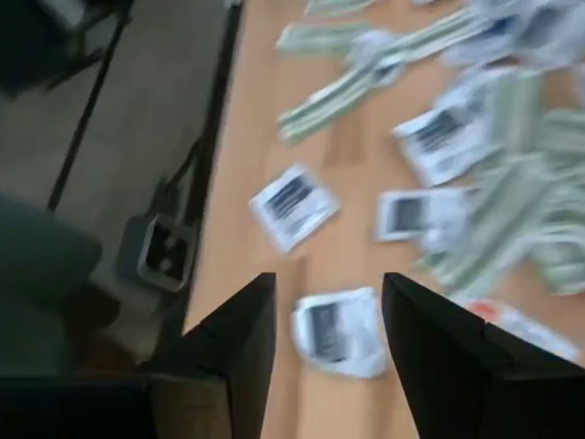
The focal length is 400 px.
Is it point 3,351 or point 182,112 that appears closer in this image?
point 3,351

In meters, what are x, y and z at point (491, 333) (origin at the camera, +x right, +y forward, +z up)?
(0.035, 0.069, -0.020)

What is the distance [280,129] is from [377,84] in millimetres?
86

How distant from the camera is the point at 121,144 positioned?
6.046 ft

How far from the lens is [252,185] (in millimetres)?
320

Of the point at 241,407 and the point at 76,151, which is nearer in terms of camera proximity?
the point at 241,407

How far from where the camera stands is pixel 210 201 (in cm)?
33.1

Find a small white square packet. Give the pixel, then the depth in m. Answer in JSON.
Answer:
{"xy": [335, 329], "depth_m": 0.243}

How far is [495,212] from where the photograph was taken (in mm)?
233

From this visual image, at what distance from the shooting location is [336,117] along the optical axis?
0.317 metres

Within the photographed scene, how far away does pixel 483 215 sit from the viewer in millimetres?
236

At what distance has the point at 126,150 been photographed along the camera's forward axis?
1807mm

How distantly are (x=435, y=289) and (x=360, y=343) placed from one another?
0.055 metres

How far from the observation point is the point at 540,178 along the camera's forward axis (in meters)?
0.231

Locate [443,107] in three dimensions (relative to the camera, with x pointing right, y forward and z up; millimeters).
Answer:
(107, 278, 79)

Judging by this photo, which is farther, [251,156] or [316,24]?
[316,24]

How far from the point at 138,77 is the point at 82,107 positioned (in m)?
0.375

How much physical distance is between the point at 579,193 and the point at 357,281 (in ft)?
0.449
